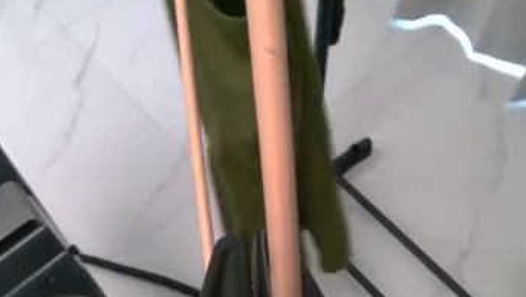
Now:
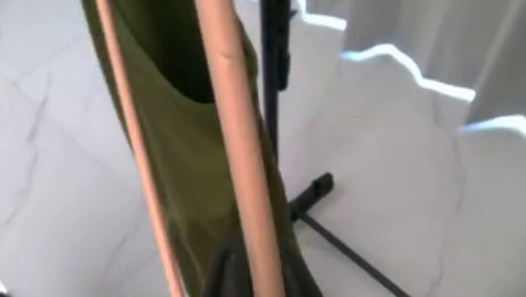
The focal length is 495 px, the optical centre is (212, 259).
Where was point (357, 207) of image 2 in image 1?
[393, 174]
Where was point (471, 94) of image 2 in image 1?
[522, 70]
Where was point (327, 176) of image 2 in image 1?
[367, 142]
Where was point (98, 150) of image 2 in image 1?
[142, 100]
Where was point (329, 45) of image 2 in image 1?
[381, 11]
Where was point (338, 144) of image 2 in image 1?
[380, 112]
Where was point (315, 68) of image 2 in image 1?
[364, 33]
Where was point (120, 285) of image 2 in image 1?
[154, 230]
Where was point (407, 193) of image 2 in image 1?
[444, 165]
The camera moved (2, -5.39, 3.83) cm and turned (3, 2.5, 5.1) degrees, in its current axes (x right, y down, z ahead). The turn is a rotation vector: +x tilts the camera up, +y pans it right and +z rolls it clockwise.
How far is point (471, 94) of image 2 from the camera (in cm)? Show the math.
Same point in image 1: (522, 70)
Lens distortion: small
Without the rotation = (522, 70) rotated by (-3, -2.5, -5.1) degrees = (471, 79)
Parallax in y = 79 - 94 = -15 px
Pixels from centre = 79 - 259 = -180 px
Depth = (focal length * move down - pixels from centre * move ahead) / parallax = (495 * (-5.39) - (-180) * 3.83) / (-15) = (-2668.05 - (-689.4)) / (-15) = -1978.65 / (-15) = 131.9 cm
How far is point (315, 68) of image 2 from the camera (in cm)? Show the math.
Same point in image 1: (364, 33)
Lens distortion: small
Without the rotation = (364, 33) rotated by (-3, -2.5, -5.1) degrees = (319, 55)
Parallax in y = 55 - 68 = -13 px
Pixels from centre = 55 - 259 = -204 px
Depth = (focal length * move down - pixels from centre * move ahead) / parallax = (495 * (-5.39) - (-204) * 3.83) / (-13) = (-2668.05 - (-781.32)) / (-13) = -1886.73 / (-13) = 145.1 cm
